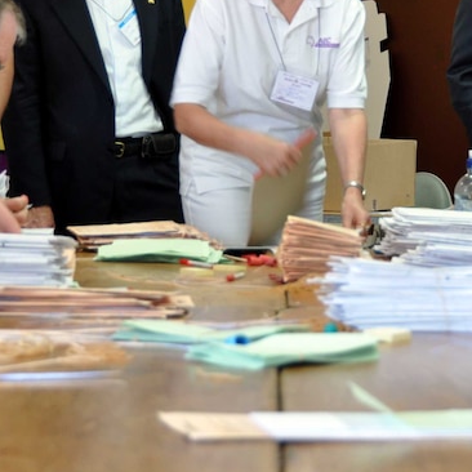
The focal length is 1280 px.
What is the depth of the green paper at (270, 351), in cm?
178.3
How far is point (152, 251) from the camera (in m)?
3.014
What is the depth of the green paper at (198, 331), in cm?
193.5
